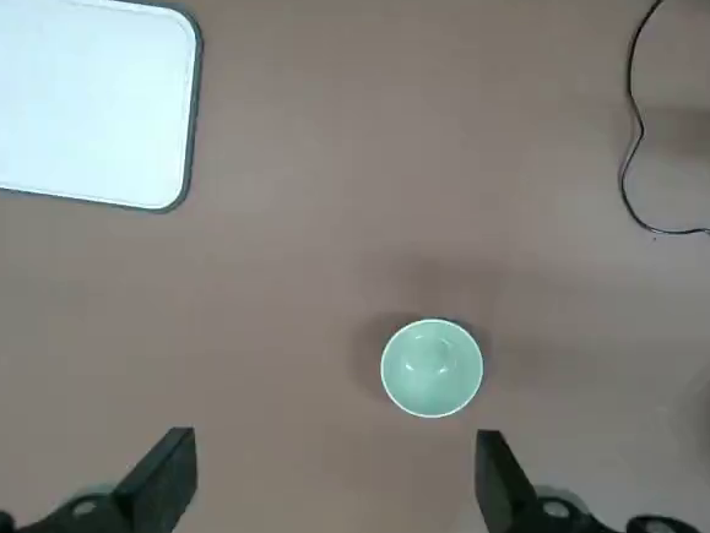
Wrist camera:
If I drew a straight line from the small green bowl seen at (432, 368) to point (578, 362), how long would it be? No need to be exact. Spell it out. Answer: eight inches
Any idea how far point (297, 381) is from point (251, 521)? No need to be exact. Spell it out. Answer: eight inches
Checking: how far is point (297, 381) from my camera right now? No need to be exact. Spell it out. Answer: twenty-four inches
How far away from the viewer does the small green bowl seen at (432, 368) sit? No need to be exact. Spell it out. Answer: twenty-three inches
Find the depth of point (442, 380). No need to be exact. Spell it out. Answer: twenty-three inches
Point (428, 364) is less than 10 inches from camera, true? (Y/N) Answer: N
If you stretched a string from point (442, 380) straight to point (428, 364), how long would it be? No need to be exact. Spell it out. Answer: one inch
